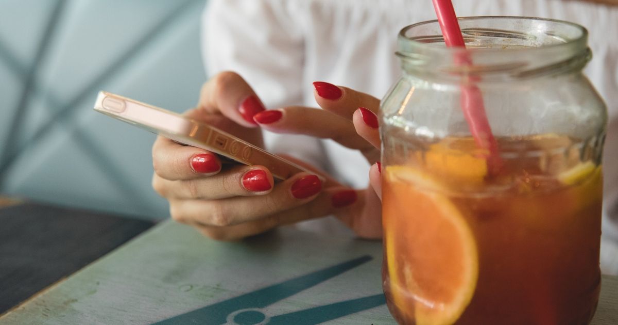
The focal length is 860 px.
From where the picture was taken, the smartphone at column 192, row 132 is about 42 centimeters away.
